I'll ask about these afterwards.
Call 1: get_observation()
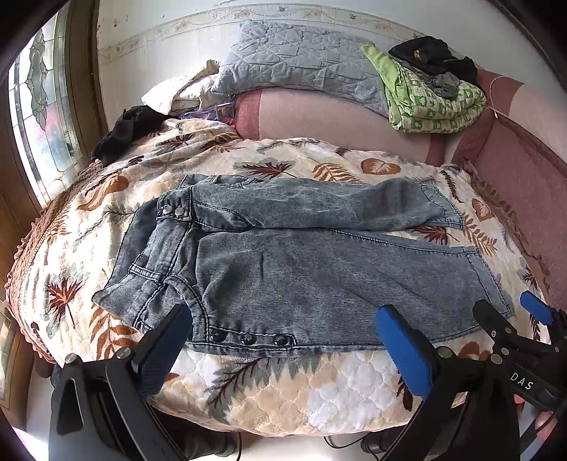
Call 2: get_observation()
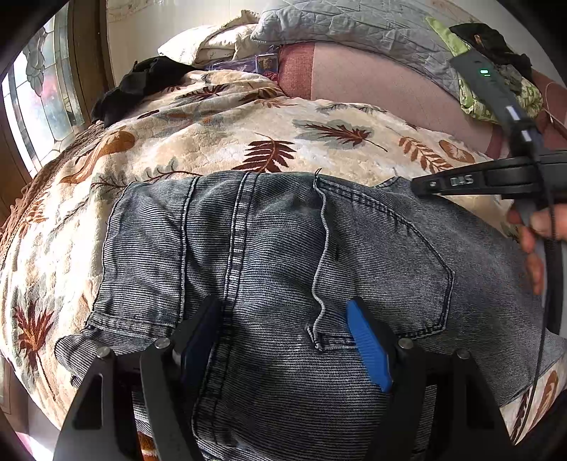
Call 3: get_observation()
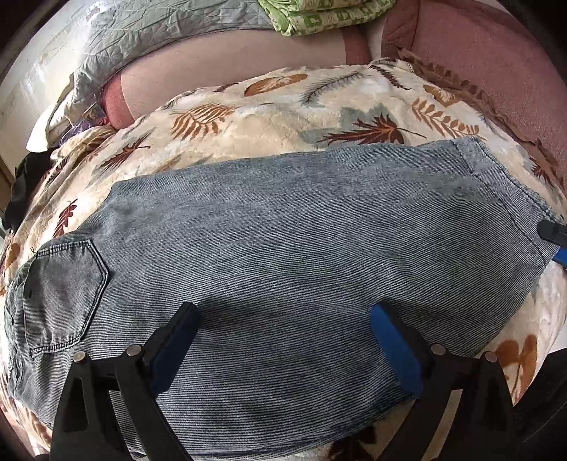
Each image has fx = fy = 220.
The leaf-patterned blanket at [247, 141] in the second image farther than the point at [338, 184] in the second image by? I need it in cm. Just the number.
11.4
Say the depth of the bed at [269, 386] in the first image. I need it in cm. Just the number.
18.5
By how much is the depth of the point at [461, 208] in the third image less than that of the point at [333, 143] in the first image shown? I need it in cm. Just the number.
54.2
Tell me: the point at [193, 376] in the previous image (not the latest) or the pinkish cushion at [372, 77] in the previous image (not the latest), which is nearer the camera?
point at [193, 376] in the previous image (not the latest)
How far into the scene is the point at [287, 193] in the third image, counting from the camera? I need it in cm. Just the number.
14.9
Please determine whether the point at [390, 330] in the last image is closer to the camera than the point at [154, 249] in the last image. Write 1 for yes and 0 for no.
1
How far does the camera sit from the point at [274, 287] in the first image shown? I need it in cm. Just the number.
24.9
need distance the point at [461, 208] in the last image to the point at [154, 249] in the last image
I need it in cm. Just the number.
23.2
